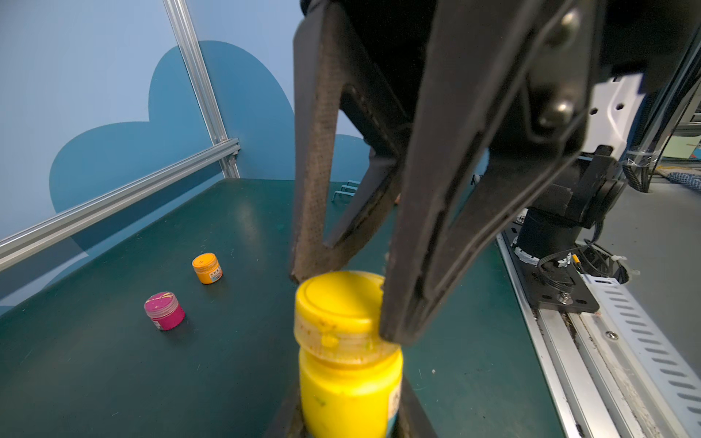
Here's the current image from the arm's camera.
Compare the depth of the yellow paint jar at [332, 294] and the pink jar at [164, 311]; which is closer to the camera?
Answer: the yellow paint jar
